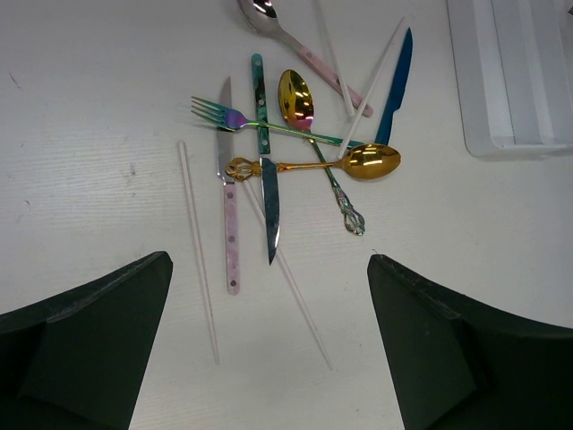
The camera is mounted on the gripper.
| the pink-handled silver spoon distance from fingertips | 13.2 inches |
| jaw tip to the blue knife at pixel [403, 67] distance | 16.0 inches |
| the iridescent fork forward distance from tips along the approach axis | 9.4 inches |
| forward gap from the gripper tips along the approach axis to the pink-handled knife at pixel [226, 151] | 8.4 inches |
